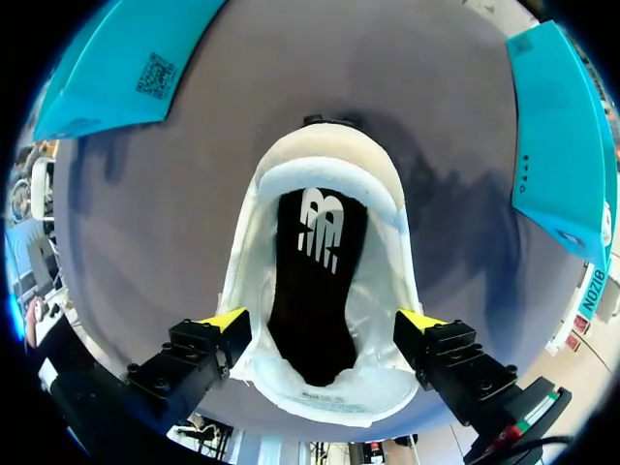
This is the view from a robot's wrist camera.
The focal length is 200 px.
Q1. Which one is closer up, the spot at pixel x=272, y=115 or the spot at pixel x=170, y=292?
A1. spot at pixel x=272, y=115

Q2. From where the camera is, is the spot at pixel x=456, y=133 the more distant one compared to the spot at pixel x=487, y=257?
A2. no

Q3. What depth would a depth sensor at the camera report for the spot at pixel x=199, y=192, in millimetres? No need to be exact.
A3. 166

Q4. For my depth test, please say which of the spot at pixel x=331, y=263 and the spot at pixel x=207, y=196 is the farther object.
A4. spot at pixel x=207, y=196

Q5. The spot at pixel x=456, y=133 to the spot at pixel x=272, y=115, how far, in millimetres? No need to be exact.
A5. 176

